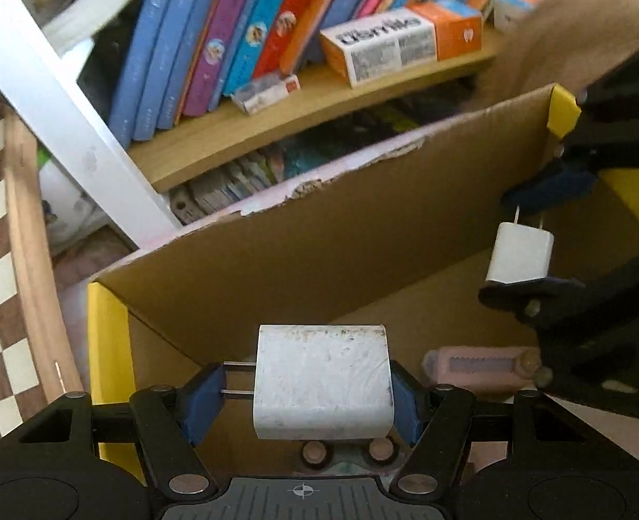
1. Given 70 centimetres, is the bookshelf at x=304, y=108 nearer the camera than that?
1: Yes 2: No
1: Yes
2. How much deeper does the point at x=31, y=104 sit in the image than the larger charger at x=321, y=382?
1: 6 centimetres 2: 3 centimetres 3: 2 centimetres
1: 6 centimetres
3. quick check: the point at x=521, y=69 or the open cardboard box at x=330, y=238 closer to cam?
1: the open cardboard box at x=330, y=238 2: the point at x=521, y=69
1: the open cardboard box at x=330, y=238
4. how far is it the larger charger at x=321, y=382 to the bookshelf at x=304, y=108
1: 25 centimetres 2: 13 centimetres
1: 25 centimetres
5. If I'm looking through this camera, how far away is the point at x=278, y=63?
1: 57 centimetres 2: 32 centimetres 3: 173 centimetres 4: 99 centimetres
2: 32 centimetres
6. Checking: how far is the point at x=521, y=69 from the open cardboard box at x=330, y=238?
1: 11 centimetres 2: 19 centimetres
2: 19 centimetres
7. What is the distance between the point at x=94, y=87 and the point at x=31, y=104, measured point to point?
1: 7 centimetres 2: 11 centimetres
2: 11 centimetres
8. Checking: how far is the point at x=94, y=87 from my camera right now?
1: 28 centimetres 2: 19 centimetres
1: 28 centimetres
